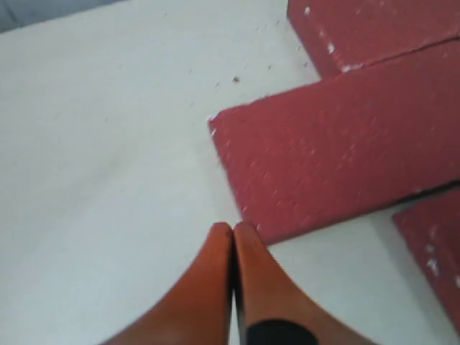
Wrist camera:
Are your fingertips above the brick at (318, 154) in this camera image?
No.
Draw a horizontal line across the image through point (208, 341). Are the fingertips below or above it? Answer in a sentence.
In the image, the fingertips are above point (208, 341).
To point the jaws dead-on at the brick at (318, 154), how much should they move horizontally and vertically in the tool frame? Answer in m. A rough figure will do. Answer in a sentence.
Move 0.07 m to the right and 0.03 m down.
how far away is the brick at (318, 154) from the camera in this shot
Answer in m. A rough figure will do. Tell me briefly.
Close to 0.29 m.
